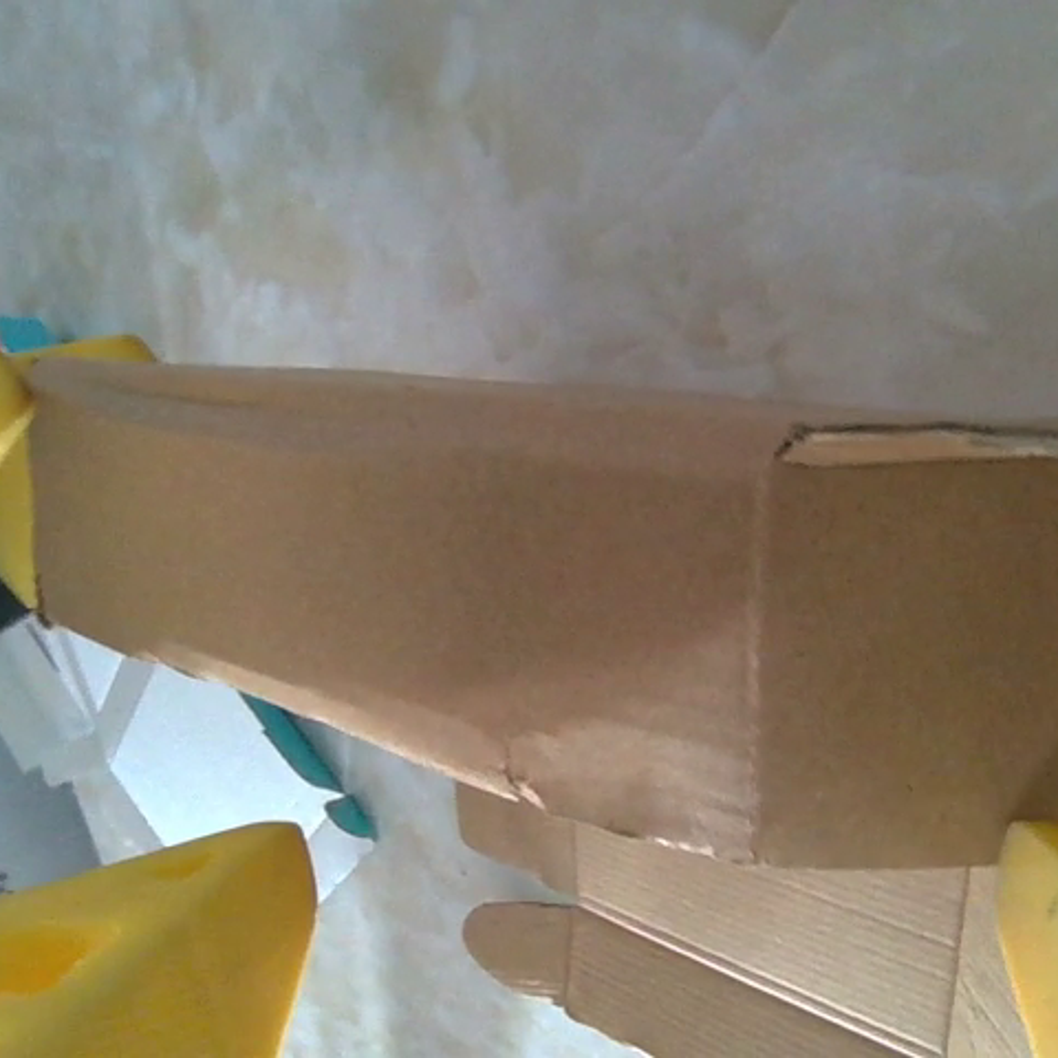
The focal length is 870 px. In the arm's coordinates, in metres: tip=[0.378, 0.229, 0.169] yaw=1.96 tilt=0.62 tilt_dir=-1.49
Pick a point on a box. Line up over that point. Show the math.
Box: pixel (765, 633)
Going straight down, the gripper lands at: (672, 851)
Gap right in the picture ≈ 0.010 m
Gap up in the picture ≈ 0.027 m
Picture right, in the arm's axes = (cos(yaw), sin(yaw)) = (cos(1.96), sin(1.96)) = (-0.379, 0.925)
Picture up, in the arm's axes = (-sin(yaw), cos(yaw)) = (-0.925, -0.379)
Move = gap right × picture right + gap up × picture up = 0.010 × (-0.379, 0.925) + 0.027 × (-0.925, -0.379) = (-0.029, -0.001) m
Target = tip + move = (0.378, 0.229) + (-0.029, -0.001) = (0.349, 0.228) m
Distance to move = √((-0.029)² + (-0.001)²) = 0.029 m
Lined up to begin with (within 0.02 m)? 0.029 ≥ 0.02, so no
